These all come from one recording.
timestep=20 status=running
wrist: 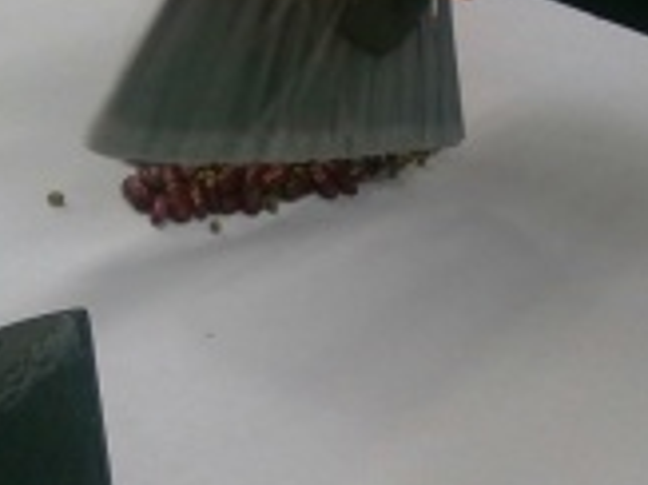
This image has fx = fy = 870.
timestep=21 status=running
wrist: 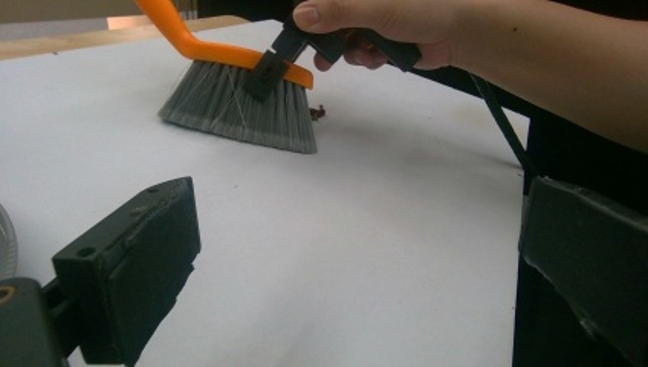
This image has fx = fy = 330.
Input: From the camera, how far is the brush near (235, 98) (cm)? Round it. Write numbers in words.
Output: Twenty-nine centimetres.
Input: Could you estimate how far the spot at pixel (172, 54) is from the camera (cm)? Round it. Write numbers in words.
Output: Forty-three centimetres.
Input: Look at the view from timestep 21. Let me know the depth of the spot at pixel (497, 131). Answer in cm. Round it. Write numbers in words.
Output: Forty-five centimetres.
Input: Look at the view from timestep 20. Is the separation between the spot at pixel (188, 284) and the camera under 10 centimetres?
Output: No.
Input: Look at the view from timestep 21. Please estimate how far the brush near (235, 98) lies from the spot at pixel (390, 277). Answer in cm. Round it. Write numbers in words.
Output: Twenty centimetres.
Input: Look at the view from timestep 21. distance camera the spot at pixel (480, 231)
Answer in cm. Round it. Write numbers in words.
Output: Twenty-seven centimetres.
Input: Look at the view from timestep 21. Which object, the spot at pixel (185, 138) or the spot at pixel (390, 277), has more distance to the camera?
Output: The spot at pixel (185, 138).
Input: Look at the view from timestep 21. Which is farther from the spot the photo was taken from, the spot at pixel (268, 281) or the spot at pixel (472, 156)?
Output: The spot at pixel (472, 156).
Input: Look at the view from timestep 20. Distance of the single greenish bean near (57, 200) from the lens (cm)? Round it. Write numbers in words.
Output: Thirty-one centimetres.
